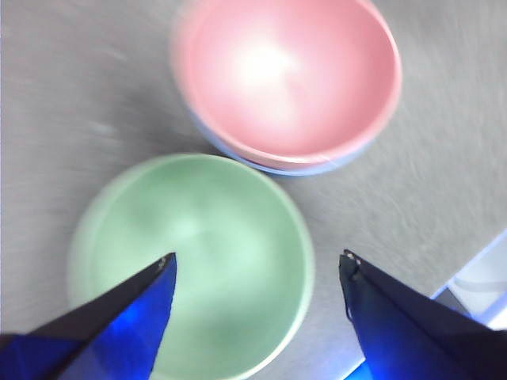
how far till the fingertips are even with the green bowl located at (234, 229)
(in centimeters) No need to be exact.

15 cm

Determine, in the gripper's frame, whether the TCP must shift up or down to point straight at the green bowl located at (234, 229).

down

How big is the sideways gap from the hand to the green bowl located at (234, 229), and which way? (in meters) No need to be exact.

0.02 m left

